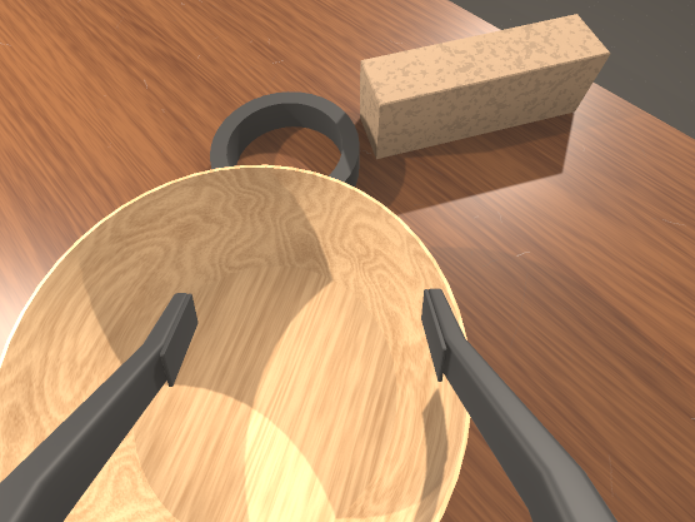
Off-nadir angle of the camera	25°
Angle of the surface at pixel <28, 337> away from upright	2°
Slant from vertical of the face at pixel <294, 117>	0°
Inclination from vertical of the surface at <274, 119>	0°
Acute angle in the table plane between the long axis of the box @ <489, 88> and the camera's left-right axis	16°
